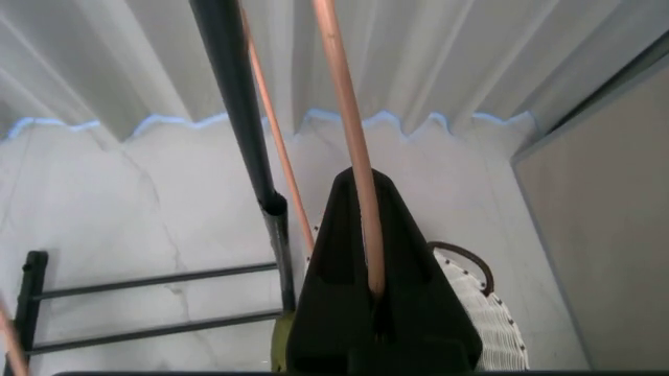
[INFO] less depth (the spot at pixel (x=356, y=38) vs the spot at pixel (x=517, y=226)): the spot at pixel (x=356, y=38)
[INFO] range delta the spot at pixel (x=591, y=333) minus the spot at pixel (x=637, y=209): 14.2 cm
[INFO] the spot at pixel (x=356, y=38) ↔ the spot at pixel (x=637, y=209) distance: 88.9 cm
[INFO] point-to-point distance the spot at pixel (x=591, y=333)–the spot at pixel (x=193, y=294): 123.6 cm
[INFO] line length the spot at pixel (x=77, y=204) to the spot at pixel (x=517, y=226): 150.3 cm
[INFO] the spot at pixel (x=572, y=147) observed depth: 107.3 cm
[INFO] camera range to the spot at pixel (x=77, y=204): 109.1 cm
